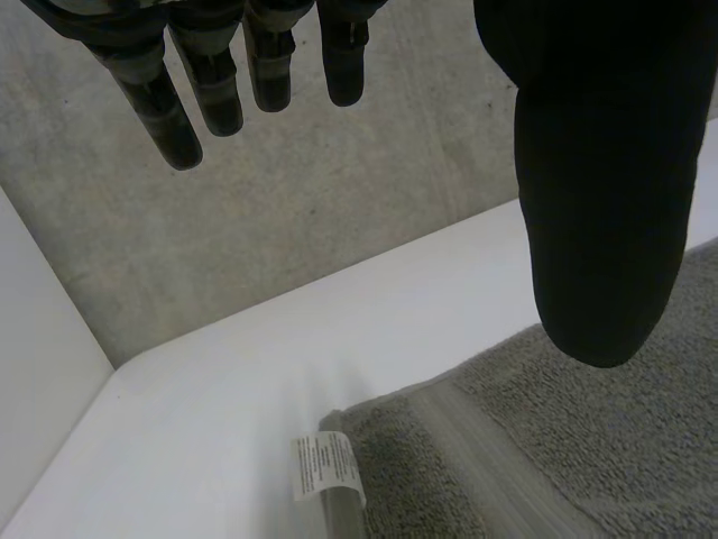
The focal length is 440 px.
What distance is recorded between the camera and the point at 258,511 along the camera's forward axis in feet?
0.886

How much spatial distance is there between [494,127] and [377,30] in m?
0.223

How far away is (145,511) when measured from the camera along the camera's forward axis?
0.312m

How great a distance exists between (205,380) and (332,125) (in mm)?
380

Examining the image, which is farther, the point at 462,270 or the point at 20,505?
the point at 462,270

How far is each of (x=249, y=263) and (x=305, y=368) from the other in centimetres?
27.0

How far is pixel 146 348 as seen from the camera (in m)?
0.652

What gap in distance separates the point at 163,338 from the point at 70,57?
1.270ft

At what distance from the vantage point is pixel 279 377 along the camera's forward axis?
1.403 feet

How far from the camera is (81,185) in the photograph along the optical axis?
1.902 feet

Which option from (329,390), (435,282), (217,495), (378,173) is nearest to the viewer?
(217,495)

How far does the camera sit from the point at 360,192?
657 millimetres

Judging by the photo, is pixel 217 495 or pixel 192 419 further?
pixel 192 419

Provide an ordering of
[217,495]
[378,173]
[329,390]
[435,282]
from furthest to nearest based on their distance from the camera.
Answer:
[378,173], [435,282], [329,390], [217,495]

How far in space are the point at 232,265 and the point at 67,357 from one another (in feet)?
0.773

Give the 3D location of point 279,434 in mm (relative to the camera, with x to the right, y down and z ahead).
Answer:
(-62, 125, 340)

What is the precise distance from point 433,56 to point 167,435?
58.4 cm

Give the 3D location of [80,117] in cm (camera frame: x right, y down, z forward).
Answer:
(-35.9, -20.0, 55.9)

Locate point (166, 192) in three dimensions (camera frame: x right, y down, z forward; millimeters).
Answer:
(-266, -111, 603)

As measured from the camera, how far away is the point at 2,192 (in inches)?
21.65

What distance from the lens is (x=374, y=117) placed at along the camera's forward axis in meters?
0.633

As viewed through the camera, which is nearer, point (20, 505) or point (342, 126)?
point (20, 505)

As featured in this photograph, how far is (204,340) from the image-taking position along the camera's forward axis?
23.58 inches
